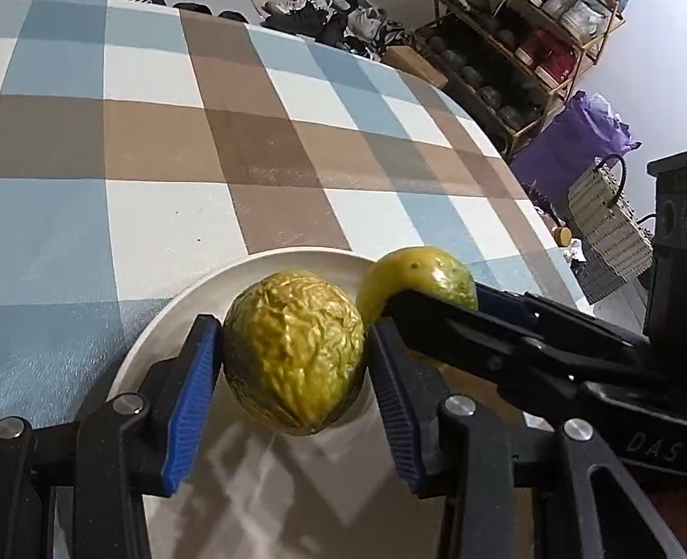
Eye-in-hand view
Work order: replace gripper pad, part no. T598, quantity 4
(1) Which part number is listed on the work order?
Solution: T598
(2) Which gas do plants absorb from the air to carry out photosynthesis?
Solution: Plants absorb carbon dioxide for photosynthesis.
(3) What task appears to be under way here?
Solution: A gripper seems to be picking up a fruit from a plate or placing it there.
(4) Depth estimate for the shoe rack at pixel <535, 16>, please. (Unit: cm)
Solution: Approximately 138.6 centimeters
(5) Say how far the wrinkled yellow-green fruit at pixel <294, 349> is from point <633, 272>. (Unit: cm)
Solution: Approximately 145.2 centimeters
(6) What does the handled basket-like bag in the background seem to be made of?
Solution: It seems to be made of woven straw or a similar woven material.
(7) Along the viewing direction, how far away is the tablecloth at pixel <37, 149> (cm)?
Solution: Approximately 17.3 centimeters
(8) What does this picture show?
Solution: A black gripper with blue pads is around a wrinkled yellow-green fruit over a pale plate on a checked tablecloth, with another fruit beside it and shoes and bags in the background.
